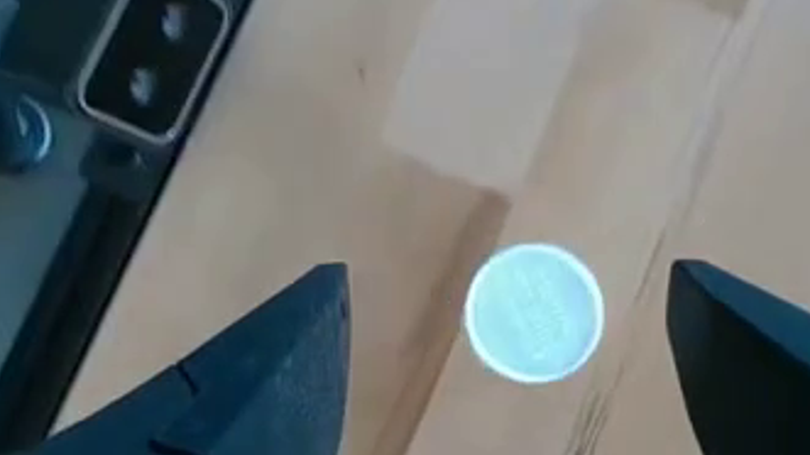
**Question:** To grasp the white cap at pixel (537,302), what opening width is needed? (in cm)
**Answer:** Something like 2.6 centimeters.

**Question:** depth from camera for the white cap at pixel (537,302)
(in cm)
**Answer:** 15.3 centimeters from the camera.

